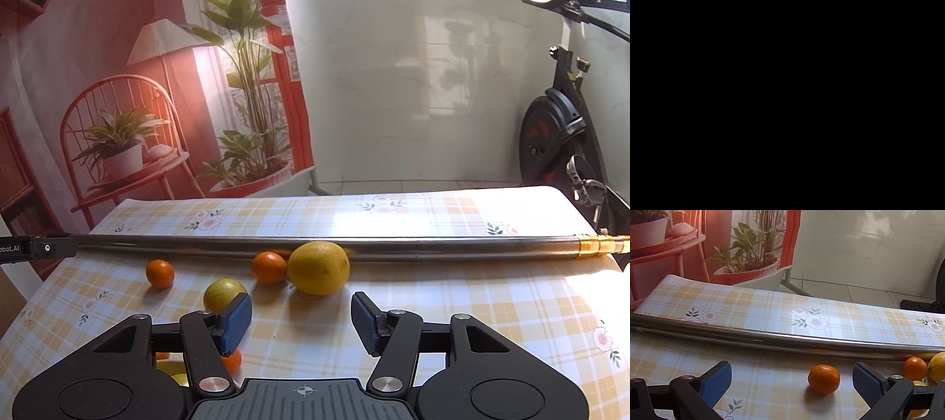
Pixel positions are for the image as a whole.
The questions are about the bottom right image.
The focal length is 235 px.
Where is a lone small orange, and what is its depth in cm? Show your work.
Pixel: (824, 379)
Edges: (808, 384), (840, 375)
Size in the image = √((840 - 808)² + (384 - 375)²) = 33 px
Actual size ≈ 4.0 cm
Depth = focal length × actual size / size in the image = 235 × 4.0 / 33 = 28.5 cm
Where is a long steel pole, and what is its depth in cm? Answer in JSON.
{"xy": [765, 337], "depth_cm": 31.8}
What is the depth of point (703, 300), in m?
0.411
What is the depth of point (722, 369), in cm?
12.1
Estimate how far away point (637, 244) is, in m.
0.604
